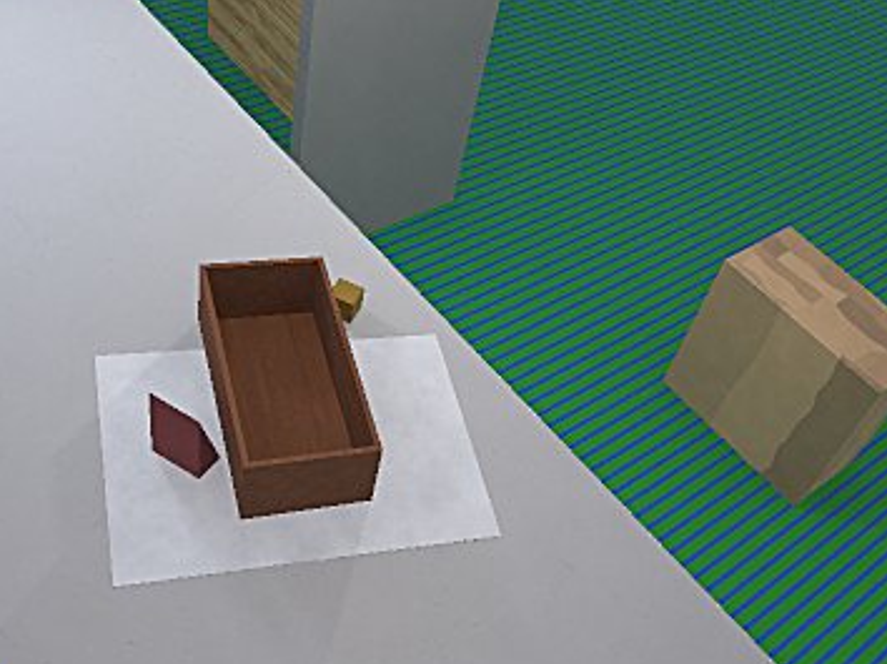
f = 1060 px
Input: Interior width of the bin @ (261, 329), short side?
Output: About 12.7 cm
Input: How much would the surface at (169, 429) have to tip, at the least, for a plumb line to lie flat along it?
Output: About 0°
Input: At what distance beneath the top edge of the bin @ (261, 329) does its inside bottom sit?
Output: About 8.5 cm
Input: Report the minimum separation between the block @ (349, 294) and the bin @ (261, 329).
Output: About 1.0 cm
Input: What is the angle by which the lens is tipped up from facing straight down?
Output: About 44°
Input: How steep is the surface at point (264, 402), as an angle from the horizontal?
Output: About 0°
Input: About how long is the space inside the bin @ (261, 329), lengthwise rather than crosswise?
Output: About 26.8 cm
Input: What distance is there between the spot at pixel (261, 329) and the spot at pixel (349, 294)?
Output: About 11.3 cm
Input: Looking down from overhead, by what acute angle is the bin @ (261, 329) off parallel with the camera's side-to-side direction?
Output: About 74°
